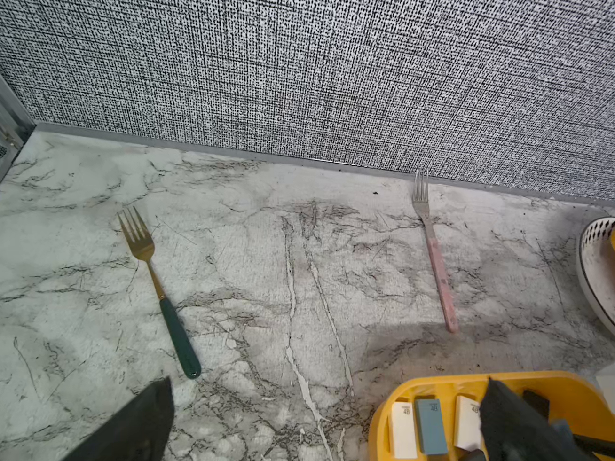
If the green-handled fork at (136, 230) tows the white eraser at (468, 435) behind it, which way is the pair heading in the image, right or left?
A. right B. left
B
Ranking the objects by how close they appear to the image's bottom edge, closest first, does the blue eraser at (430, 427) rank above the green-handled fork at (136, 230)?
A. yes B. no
A
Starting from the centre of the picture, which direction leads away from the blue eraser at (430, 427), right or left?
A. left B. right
A
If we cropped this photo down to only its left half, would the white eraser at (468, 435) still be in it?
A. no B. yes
A
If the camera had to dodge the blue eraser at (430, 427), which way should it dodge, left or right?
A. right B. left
B
